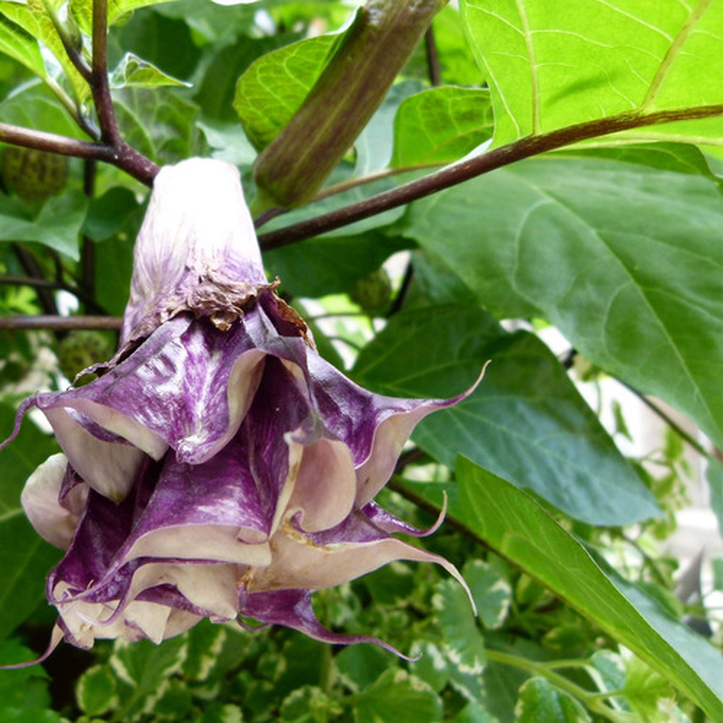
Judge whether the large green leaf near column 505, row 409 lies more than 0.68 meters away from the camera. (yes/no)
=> No
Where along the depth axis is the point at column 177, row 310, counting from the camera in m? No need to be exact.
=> ~0.26 meters
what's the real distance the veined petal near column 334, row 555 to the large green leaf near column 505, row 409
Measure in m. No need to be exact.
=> ~0.17 meters
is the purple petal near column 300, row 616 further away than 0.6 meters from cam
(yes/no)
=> No
